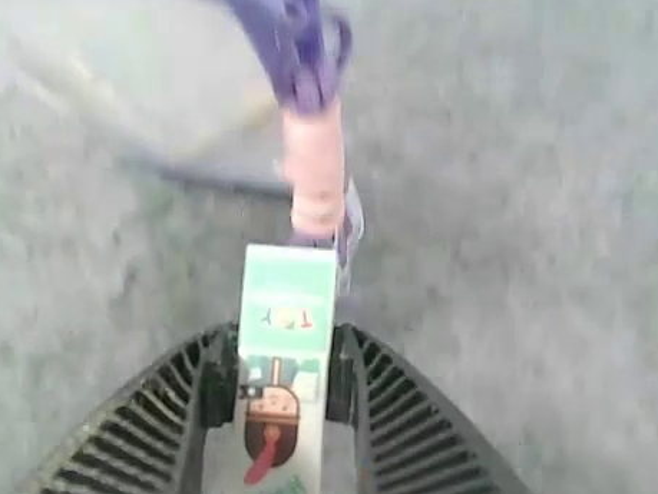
So how far is the eraser at (283,381) from the tassel at (316,181)? Use a full sentence.
From the eraser at (283,381) to the tassel at (316,181) it is 41 mm.
distance from camera to the eraser at (283,381)? Use a full sentence.
The eraser at (283,381) appears at a camera distance of 123 mm.
Which is the more distant of the tassel at (316,181) and the point at (146,63)? Use a full sentence.
Seen from the camera, of the tassel at (316,181) and the point at (146,63) the further one is the point at (146,63).
If I'm looking through this camera, how far away is the point at (164,105)? Use a full sentence.
In this image, the depth of the point at (164,105) is roughly 356 mm.
Which is closer: the point at (93,267), the point at (515,86)? Use a full sentence.
Between the point at (93,267) and the point at (515,86), the one that comes first in depth is the point at (93,267).
